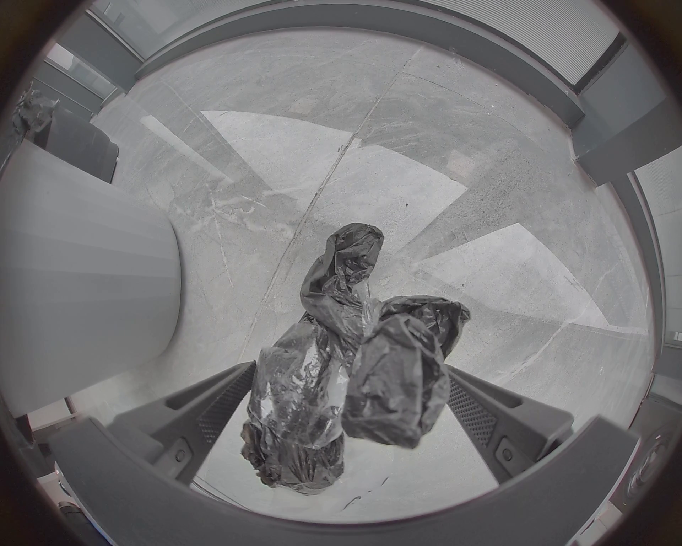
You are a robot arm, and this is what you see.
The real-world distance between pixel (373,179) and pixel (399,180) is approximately one inch.
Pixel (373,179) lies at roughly six inches from the camera.
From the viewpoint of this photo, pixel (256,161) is seven inches away.
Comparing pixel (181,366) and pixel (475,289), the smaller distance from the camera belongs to pixel (475,289).
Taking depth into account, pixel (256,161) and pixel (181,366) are eleven inches apart.
